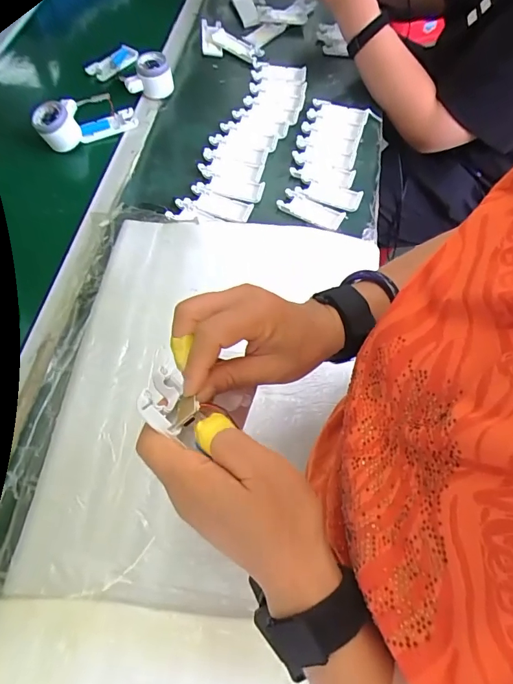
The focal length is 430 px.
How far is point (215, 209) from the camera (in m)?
0.679
